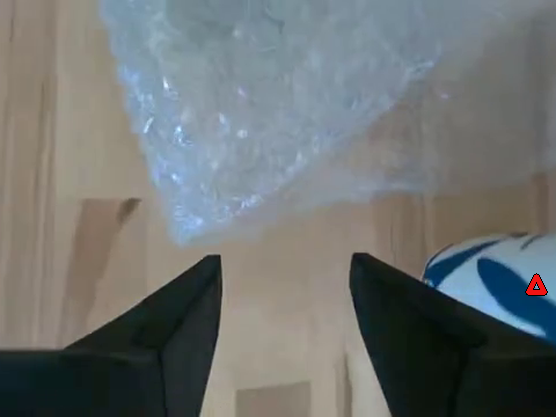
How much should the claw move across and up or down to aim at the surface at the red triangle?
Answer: right: 0.110m / down: 0.031m
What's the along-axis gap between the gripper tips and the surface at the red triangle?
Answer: approx. 0.044m
